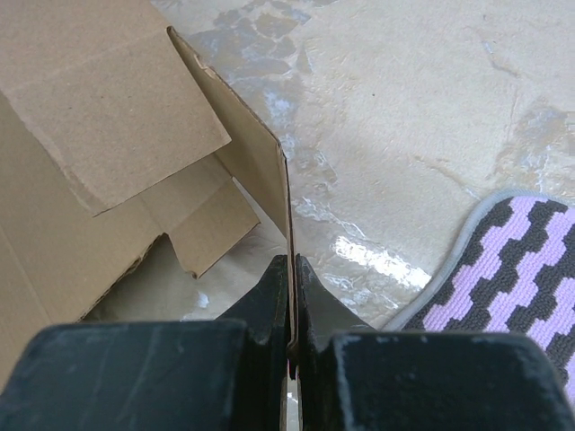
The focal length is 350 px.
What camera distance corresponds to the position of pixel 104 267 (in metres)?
0.200

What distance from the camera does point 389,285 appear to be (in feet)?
0.640

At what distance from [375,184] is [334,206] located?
0.091 ft

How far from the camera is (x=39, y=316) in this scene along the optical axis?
0.201 m

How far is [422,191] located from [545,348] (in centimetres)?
9.7

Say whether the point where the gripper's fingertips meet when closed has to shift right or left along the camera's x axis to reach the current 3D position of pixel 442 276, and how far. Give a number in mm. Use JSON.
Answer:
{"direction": "right", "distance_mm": 79}

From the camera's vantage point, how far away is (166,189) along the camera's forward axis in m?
0.189

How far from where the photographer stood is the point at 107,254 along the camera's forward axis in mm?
200

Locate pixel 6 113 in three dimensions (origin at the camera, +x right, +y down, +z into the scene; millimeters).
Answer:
(-190, -71, 231)

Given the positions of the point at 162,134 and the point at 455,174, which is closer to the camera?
the point at 162,134

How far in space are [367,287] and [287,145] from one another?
0.100m

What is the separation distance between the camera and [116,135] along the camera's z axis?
0.097 metres

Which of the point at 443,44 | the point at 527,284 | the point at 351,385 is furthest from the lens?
the point at 443,44

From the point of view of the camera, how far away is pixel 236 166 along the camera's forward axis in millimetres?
152

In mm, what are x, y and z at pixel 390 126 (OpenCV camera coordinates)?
(59, -59, 218)

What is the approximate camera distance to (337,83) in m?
0.230

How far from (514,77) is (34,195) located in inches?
12.01

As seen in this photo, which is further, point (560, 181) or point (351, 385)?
point (560, 181)

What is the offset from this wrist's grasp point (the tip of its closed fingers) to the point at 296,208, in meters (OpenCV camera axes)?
(0.003, -0.025, 0.064)

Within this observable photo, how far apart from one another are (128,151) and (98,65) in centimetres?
2.5

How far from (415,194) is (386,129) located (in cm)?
4.5

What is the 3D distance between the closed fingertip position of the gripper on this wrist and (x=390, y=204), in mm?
85

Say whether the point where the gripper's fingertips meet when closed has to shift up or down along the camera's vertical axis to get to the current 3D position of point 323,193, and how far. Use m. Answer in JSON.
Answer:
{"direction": "up", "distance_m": 0.034}

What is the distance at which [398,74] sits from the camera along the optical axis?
8.89 inches

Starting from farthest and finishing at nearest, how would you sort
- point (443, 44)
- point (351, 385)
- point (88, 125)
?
point (443, 44), point (88, 125), point (351, 385)

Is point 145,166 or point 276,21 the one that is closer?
point 145,166

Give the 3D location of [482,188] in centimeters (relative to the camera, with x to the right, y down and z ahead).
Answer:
(10.8, -1.9, 20.1)
